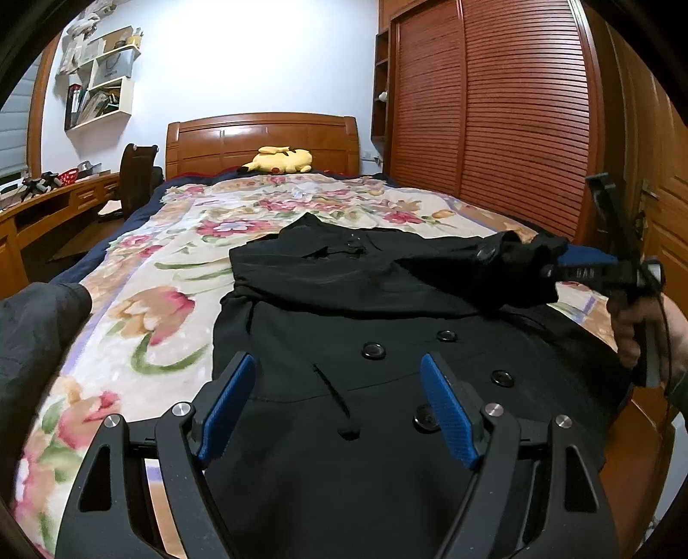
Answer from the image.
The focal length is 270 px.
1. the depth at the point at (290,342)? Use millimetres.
263 millimeters
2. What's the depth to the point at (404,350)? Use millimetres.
254 millimeters
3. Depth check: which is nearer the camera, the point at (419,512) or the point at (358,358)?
The point at (419,512)
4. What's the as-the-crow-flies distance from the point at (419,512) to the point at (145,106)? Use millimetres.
2230 millimeters
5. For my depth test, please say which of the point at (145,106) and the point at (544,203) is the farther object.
The point at (145,106)
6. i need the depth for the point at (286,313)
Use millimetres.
310 millimeters
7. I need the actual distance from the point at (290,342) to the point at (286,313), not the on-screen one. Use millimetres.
55 millimeters
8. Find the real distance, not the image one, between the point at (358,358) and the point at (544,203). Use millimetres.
910 millimeters
